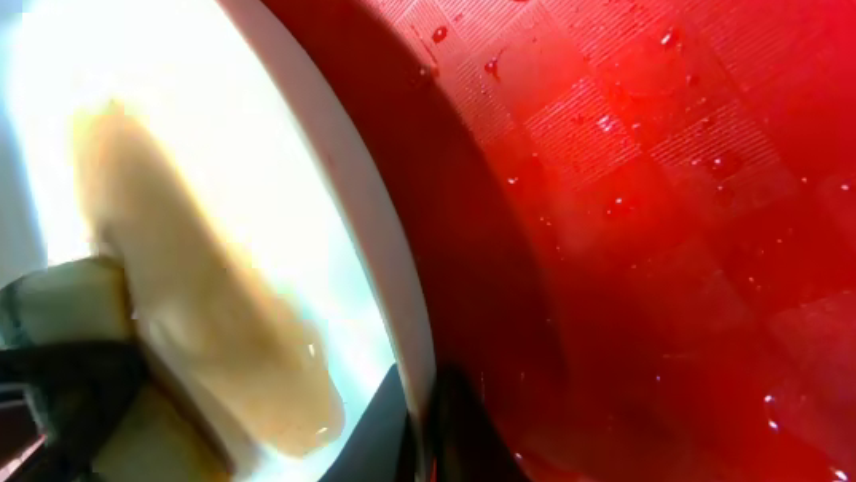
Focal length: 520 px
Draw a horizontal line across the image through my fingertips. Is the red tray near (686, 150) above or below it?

above

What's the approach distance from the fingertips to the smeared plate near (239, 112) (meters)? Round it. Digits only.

0.03

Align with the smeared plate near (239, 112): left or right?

left

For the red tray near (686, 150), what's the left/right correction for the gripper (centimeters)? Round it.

right: 3

